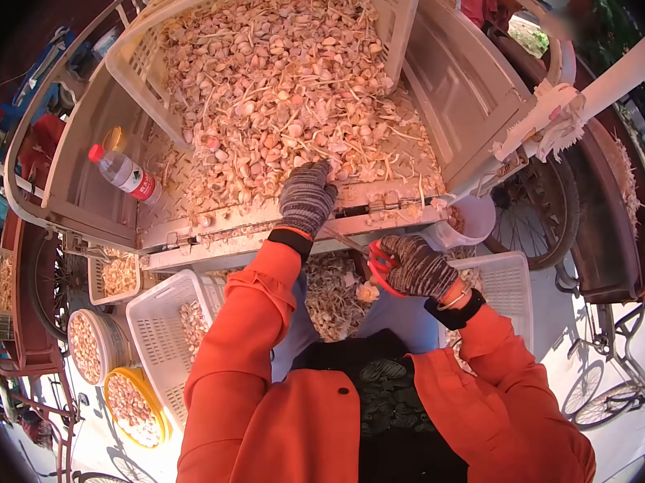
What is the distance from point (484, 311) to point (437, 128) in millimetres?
396

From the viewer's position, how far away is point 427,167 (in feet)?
1.56

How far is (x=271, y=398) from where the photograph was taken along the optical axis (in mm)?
214

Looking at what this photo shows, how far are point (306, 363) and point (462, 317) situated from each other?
0.28 meters

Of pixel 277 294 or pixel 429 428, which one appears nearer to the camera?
pixel 429 428

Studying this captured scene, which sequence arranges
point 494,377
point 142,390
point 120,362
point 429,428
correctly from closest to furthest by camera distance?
point 429,428 < point 494,377 < point 142,390 < point 120,362

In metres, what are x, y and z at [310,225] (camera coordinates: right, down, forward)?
(-0.018, -0.024, 0.359)

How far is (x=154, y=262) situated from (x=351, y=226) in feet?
1.51

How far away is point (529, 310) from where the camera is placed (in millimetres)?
588

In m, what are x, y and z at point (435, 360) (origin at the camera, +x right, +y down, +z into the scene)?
(0.147, 0.156, 0.274)

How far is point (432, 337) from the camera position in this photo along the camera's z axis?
0.47m

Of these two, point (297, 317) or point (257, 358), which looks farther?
point (297, 317)

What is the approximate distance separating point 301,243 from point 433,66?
488mm

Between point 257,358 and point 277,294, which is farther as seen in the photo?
point 277,294

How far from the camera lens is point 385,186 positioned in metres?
0.47

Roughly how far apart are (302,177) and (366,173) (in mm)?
160

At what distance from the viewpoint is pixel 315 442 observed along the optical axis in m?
0.16

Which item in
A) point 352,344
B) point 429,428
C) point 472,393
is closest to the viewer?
point 429,428

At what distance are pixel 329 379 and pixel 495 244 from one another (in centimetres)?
93.8

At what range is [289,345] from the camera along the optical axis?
447 millimetres

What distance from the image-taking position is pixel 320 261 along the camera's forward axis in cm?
86.9

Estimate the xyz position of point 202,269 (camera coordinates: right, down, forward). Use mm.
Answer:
(-378, 87, 709)

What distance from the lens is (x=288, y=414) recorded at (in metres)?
0.19
